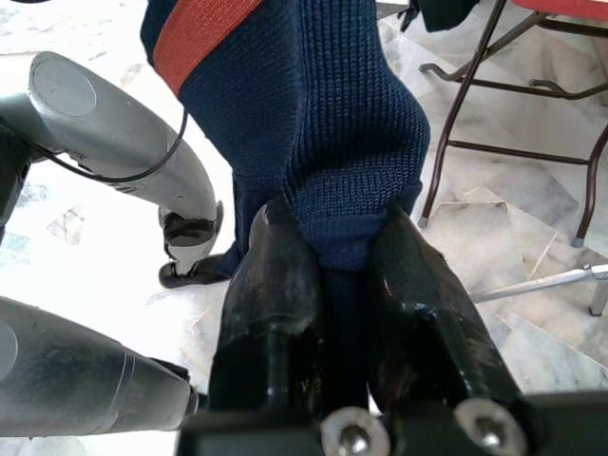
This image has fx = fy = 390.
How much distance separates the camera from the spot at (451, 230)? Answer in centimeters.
105.8 cm

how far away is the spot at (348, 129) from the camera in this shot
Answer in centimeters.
6.7 cm

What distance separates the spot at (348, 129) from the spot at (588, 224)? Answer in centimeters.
124.9 cm

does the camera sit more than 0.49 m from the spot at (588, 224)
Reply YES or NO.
YES

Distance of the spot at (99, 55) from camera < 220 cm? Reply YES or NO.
YES

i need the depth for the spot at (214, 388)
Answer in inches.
2.8 in

